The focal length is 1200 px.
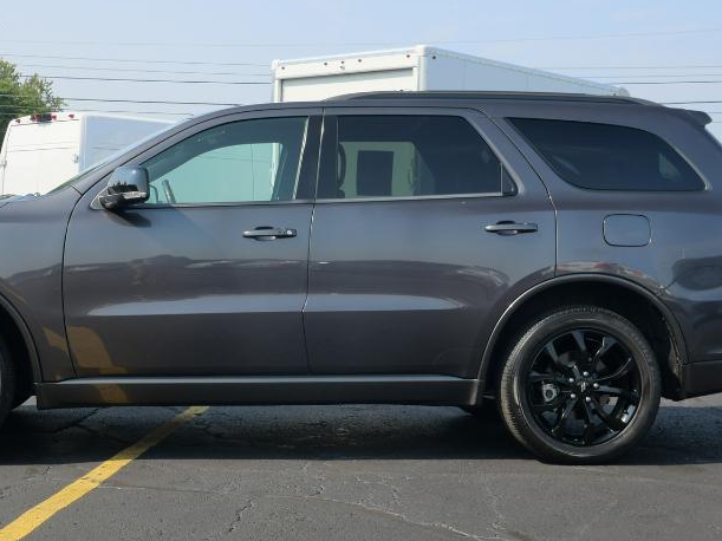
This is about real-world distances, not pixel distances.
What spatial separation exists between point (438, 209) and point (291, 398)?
1.22 metres

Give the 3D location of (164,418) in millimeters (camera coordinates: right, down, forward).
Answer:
(-1233, 932, 7498)

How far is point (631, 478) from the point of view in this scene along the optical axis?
5.98 m

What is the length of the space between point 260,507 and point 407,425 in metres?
2.36

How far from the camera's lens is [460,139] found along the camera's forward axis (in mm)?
6371

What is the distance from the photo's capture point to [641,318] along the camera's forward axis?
649 centimetres

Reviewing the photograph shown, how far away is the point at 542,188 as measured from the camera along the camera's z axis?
20.5 ft

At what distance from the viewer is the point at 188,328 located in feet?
19.4

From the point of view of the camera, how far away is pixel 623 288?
622 cm

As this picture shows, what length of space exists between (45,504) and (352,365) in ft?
5.50

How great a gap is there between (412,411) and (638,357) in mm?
2197

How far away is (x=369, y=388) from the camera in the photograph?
6027mm

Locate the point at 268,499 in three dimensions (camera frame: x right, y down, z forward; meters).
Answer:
(-0.41, 1.02, 5.37)

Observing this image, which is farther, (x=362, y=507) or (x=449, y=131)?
(x=449, y=131)

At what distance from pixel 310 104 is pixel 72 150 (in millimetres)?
12770

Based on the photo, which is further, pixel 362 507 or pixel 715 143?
pixel 715 143

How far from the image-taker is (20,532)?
472cm

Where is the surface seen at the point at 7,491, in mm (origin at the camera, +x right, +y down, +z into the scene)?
(-1608, 1009, 5398)

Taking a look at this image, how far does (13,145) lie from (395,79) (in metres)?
8.61

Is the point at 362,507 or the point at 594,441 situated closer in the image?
the point at 362,507

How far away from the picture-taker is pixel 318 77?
13.8m
